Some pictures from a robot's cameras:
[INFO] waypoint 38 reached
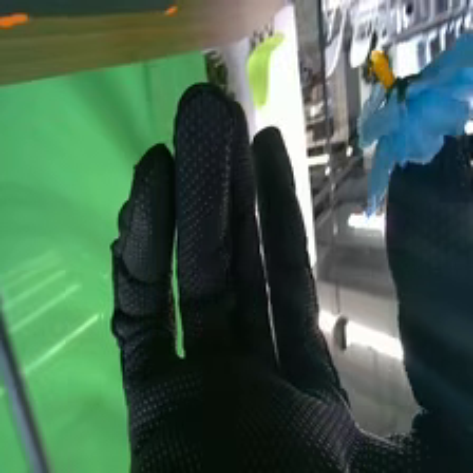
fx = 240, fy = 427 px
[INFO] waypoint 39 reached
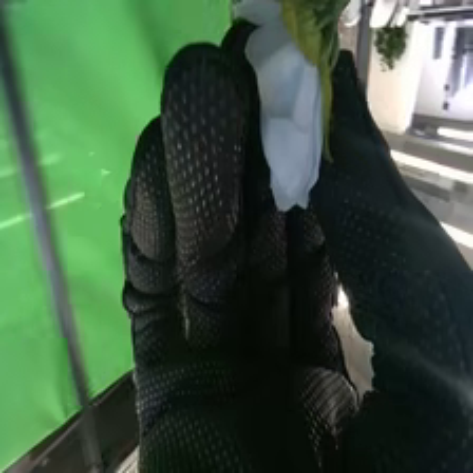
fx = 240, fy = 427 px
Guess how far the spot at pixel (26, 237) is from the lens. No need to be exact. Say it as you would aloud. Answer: Nine hundred thirty-two millimetres
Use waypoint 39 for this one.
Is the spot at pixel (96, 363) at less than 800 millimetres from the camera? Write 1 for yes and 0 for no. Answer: 0
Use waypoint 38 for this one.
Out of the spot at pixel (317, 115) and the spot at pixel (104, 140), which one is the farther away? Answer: The spot at pixel (317, 115)
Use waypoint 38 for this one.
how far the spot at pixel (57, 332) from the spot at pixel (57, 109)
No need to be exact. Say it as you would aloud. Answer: Five hundred thirty-seven millimetres
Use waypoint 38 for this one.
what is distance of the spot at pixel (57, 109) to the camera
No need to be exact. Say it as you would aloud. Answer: Nine hundred seventy-six millimetres
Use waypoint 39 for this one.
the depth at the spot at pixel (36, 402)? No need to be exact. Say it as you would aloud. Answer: One thousand forty-nine millimetres
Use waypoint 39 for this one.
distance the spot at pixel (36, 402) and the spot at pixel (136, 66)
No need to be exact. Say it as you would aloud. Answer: Nine hundred forty-two millimetres
